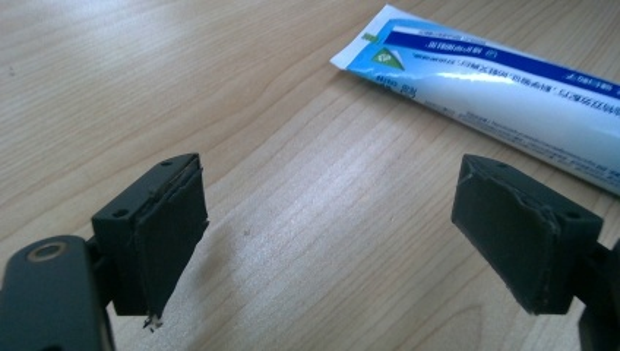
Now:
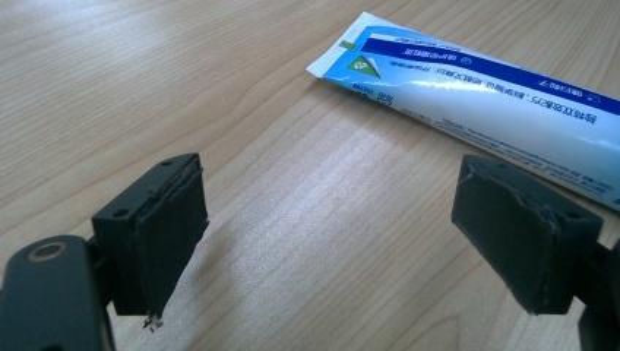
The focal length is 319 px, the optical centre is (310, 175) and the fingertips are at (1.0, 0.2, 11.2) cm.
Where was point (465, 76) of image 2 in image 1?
[491, 69]
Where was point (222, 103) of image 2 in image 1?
[247, 93]
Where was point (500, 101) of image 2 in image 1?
[526, 94]
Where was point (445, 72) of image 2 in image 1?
[470, 65]
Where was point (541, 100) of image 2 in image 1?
[569, 93]
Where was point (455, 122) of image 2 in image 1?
[479, 114]
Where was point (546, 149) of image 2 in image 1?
[572, 143]
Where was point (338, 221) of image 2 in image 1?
[361, 210]
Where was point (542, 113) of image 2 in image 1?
[569, 106]
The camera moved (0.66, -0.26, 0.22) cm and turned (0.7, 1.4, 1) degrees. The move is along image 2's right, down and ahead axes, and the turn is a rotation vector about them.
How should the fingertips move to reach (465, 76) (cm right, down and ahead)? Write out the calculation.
In image 1: (491, 69)
Lens distortion: small
Corrected for the turn = (491, 69) rotated by (-0.7, -1.4, -1) degrees = (478, 72)
Parallax in x = 478 − 465 = 13 px
Pixels from centre = 478 − 310 = 168 px
Depth = (focal length × move right − pixels from centre × move ahead) ÷ parallax = (319 × 0.66 − 168 × 0.22) ÷ 13 = (210.54 − 36.96) ÷ 13 = 173.58 ÷ 13 = 13.4 cm
Right of the camera = (x − centre x) × depth ÷ focal length = (465 − 310) × 13.4 ÷ 319 = 6.5 cm
Down from the camera = (y − centre y) × depth ÷ focal length = (76 − 175) × 13.4 ÷ 319 = -4.2 cm
From the fingertips = (right, down, depth) − fingertips = (6.5, -4.2, 13.4) − (1.0, 0.2, 11.2) = (5.5, -4.4, 2.2) cm
Would closing now pinch that exact spot? no
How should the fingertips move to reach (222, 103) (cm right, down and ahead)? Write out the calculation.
In image 1: (247, 93)
Lens distortion: small
Corrected for the turn = (247, 93) rotated by (-0.7, -1.4, -1) degrees = (238, 98)
Parallax in x = 238 − 222 = 16 px
Pixels from centre = 238 − 310 = -72 px
Depth = (focal length × move right − pixels from centre × move ahead) ÷ parallax = (319 × 0.66 − (-72) × 0.22) ÷ 16 = (210.54 − (-15.84)) ÷ 16 = 226.38 ÷ 16 = 14.1 cm
Right of the camera = (x − centre x) × depth ÷ focal length = (222 − 310) × 14.1 ÷ 319 = -3.9 cm
Down from the camera = (y − centre y) × depth ÷ focal length = (103 − 175) × 14.1 ÷ 319 = -3.2 cm
From the fingertips = (right, down, depth) − fingertips = (-3.9, -3.2, 14.1) − (1.0, 0.2, 11.2) = (-4.9, -3.4, 2.9) cm
Would closing now pinch that exact spot? no
